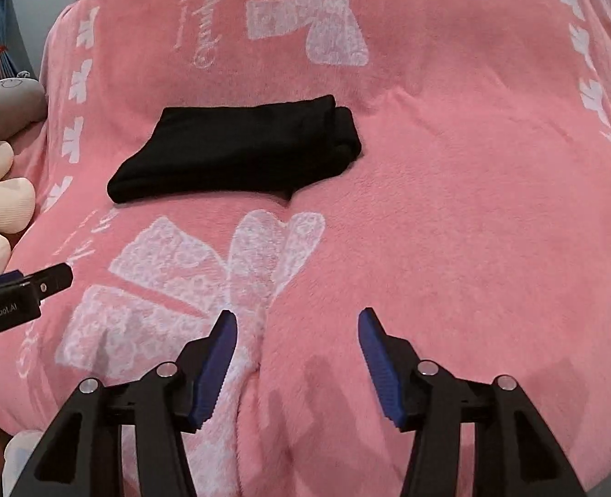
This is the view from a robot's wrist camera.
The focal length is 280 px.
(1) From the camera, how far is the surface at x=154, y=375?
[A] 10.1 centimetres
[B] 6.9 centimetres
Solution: B
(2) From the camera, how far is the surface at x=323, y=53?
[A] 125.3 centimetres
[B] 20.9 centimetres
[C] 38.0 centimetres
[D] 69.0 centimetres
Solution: C
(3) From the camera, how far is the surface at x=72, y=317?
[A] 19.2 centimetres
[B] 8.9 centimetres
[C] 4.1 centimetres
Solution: A
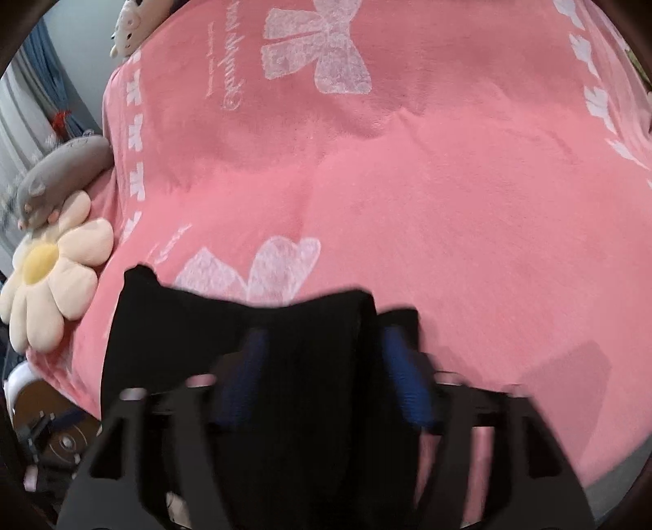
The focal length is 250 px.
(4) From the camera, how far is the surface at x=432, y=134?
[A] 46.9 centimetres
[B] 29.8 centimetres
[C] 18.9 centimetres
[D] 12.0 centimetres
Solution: B
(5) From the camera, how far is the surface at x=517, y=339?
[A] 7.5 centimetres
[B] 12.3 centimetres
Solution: B
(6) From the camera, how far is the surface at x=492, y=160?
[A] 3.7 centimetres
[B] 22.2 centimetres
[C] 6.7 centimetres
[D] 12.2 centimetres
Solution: B
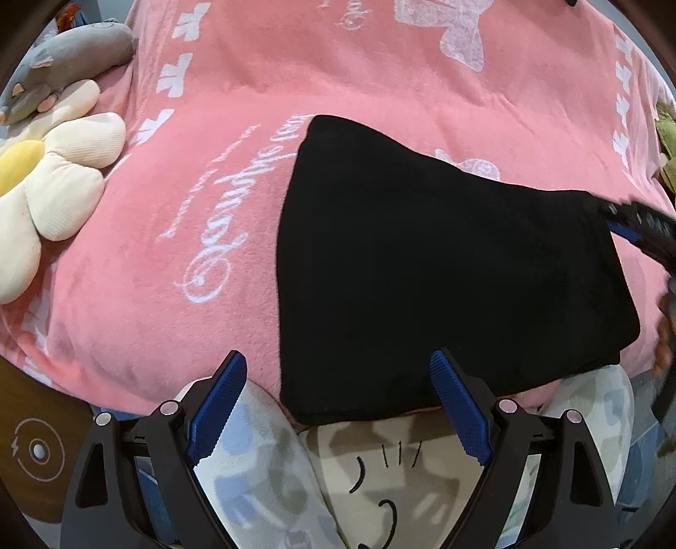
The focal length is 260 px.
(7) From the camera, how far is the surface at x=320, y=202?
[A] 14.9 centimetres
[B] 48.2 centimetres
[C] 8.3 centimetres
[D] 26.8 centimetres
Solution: A
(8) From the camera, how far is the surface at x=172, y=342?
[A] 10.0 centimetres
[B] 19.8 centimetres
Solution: B
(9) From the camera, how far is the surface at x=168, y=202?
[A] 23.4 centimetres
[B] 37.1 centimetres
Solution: A
